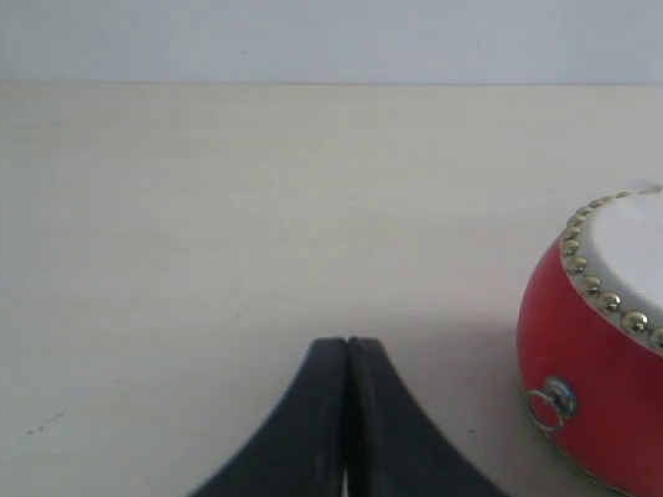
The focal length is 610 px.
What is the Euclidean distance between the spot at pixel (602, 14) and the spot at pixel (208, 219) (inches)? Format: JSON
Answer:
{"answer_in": 19.0}
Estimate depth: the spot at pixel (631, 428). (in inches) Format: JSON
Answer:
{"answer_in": 9.8}
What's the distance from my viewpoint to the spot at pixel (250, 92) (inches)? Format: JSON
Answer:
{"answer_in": 25.2}
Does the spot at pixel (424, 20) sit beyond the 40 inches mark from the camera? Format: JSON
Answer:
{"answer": false}
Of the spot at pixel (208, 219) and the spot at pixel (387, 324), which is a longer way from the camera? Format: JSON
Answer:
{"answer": "spot at pixel (208, 219)"}
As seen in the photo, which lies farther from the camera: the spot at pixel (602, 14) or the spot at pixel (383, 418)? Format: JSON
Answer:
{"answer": "spot at pixel (602, 14)"}
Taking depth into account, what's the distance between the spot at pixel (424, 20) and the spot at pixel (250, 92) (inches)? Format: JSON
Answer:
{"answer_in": 7.7}
